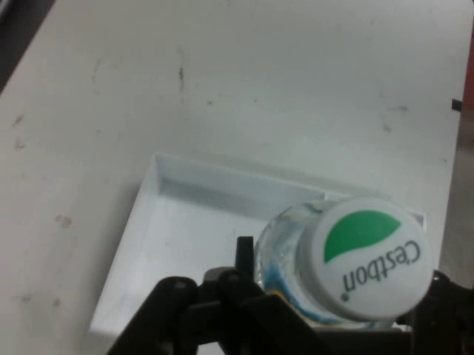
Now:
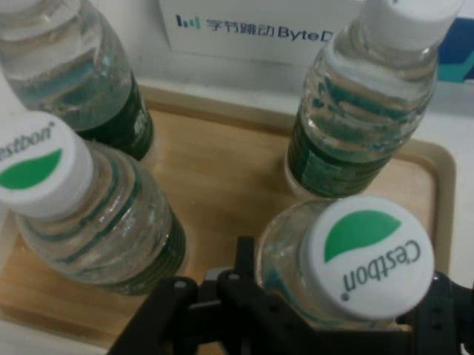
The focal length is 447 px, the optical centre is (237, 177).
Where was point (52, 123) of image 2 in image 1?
out of view
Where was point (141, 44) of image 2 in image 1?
[86, 331]
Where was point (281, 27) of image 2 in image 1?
out of view
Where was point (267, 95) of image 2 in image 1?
out of view
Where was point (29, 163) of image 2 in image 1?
out of view
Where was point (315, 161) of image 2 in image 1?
out of view
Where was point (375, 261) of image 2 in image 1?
moved
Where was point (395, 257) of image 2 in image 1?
moved
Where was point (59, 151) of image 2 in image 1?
out of view
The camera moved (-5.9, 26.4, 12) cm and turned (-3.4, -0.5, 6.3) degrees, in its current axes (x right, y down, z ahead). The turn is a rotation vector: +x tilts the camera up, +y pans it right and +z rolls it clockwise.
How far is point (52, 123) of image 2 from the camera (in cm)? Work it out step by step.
Match in image 1: out of view, so can't triangulate
Estimated depth ≈ 14.2 cm
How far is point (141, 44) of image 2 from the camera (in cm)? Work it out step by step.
Match in image 1: (86, 331)
Lens distortion: small
Corrected for the turn = (86, 331) rotated by (3.4, 0.5, -6.3) degrees = (109, 317)
Disparity in y = 317 - 44 = 273 px
Pixels from centre = 317 - 177 = 140 px
Depth = (focal length × move down - pixels from centre × move ahead) / disparity = (447 × 26.4 - 140 × 12) / 273 = (11800.8 - 1680) / 273 = 10120.8 / 273 = 37.1 cm
